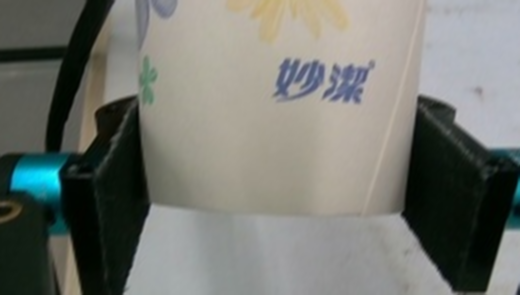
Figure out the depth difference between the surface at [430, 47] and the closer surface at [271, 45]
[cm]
28.5
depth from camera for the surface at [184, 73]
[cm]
7.4
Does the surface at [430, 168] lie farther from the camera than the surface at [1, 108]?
no
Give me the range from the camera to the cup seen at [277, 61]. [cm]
7.0
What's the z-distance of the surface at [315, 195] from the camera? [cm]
7.6
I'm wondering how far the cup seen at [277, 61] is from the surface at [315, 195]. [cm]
2.4
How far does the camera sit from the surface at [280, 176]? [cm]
7.5
